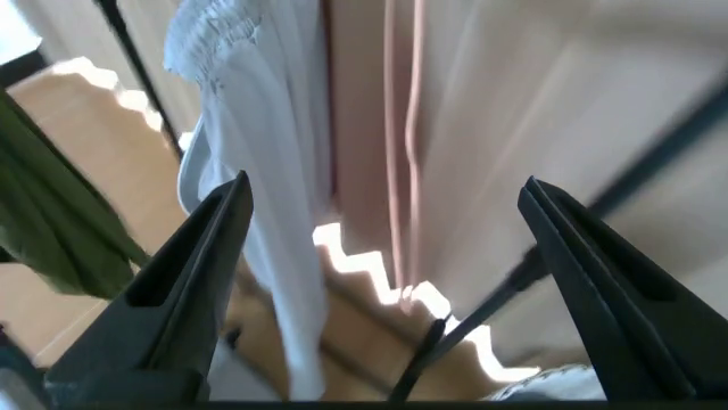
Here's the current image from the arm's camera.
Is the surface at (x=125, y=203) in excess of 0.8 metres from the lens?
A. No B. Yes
B.

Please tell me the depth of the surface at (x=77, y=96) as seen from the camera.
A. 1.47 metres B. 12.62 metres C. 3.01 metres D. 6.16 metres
A.

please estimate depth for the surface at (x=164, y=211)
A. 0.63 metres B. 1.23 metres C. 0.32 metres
B.

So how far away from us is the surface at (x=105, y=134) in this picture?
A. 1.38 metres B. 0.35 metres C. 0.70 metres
A.

